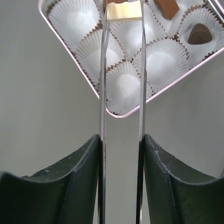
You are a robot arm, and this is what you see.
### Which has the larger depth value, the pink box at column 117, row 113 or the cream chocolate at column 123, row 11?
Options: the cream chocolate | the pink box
the pink box

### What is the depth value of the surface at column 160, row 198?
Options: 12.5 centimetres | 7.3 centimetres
7.3 centimetres

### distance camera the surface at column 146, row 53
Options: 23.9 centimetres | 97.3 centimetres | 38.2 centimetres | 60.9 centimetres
23.9 centimetres

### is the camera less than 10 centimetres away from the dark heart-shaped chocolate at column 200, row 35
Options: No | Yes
No

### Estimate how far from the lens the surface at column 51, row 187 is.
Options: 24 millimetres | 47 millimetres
47 millimetres

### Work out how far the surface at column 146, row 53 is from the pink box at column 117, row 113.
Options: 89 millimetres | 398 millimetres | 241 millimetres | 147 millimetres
89 millimetres

